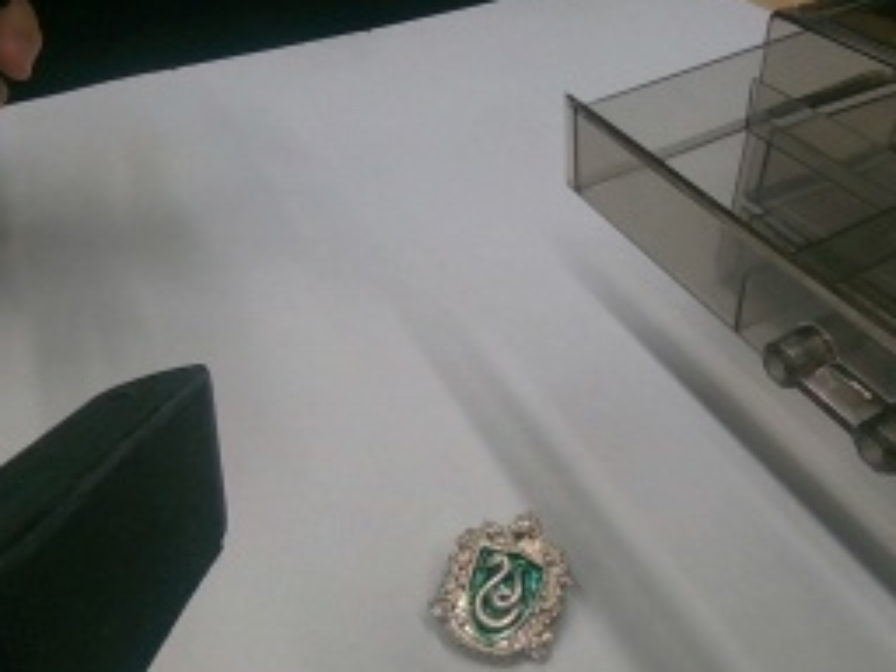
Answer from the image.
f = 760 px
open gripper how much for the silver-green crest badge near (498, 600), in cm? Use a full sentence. To fit around the silver-green crest badge near (498, 600), the fingers should spread 3.1 centimetres.
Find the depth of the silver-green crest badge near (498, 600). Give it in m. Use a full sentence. Relative to the camera, the silver-green crest badge near (498, 600) sits at a depth of 0.198 metres.
